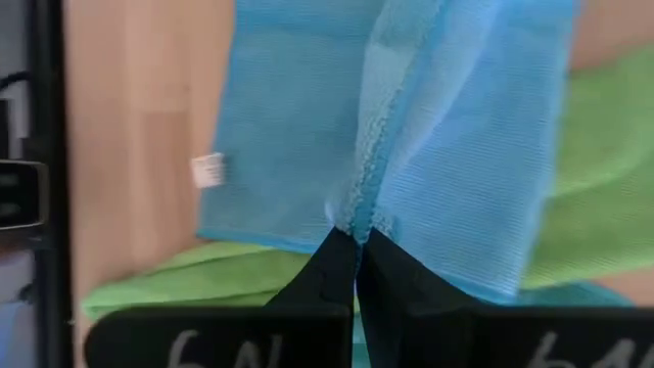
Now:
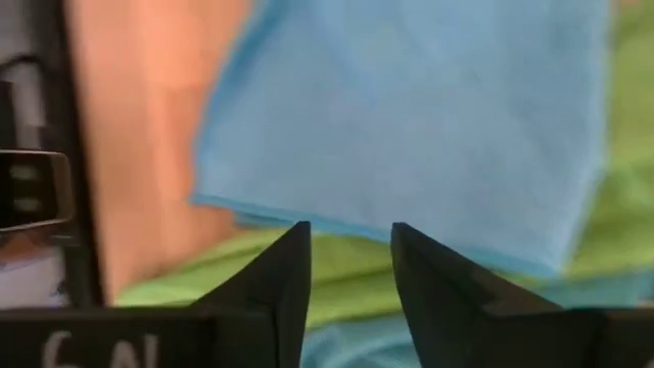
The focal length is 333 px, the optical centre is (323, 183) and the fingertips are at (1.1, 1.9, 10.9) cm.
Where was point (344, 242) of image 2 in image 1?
[290, 257]
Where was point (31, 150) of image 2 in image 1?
[16, 160]
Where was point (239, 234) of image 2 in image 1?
[200, 246]
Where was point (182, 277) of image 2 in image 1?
[146, 281]
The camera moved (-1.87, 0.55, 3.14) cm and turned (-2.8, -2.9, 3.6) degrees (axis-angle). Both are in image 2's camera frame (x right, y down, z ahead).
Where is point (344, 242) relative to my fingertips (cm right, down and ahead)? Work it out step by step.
Match in image 1: (290, 257)
Lens distortion: small
Without the rotation = (290, 257) rotated by (2.8, 2.9, -3.6) degrees = (311, 241)
Disparity in x = 311 − 344 = -33 px
Pixels from centre = 311 − 323 = -12 px
Depth = (focal length × move right − pixels from centre × move ahead) / disparity = (333 × (-1.87) − (-12) × 3.14) / (-33) = (-622.71 − (-37.68)) / (-33) = -585.03 / (-33) = 17.7 cm
Right of the camera = (x − centre x) × depth / focal length = (344 − 323) × 17.7 / 333 = 1.1 cm
Down from the camera = (y − centre y) × depth / focal length = (242 − 183) × 17.7 / 333 = 3.1 cm
From the fingertips = (right, down, depth) − fingertips = (1.1, 3.1, 17.7) − (1.1, 1.9, 10.9) = (0.0, 1.2, 6.8) cm
Would the fingertips close on that exact spot? no
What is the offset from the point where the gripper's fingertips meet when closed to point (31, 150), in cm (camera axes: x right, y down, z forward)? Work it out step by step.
Match in image 1: (16, 160)
Lens distortion: small
Without the rotation = (16, 160) rotated by (2.8, 2.9, -3.6) degrees = (44, 163)
Disparity in x = 44 − 31 = 13 px
Pixels from centre = 44 − 323 = -279 px
Depth = (focal length × move right − pixels from centre × move ahead) / disparity = (333 × (-1.87) − (-279) × 3.14) / 13 = (-622.71 − (-876.06)) / 13 = 253.35 / 13 = 19.5 cm
Right of the camera ≈ -17.4 cm
Down from the camera ≈ -2.0 cm
From the fingertips = (right, down, depth) − fingertips = (-17.4, -2.0, 19.5) − (1.1, 1.9, 10.9) = (-18.5, -3.9, 8.6) cm
Would the fingertips close on that exact spot? no
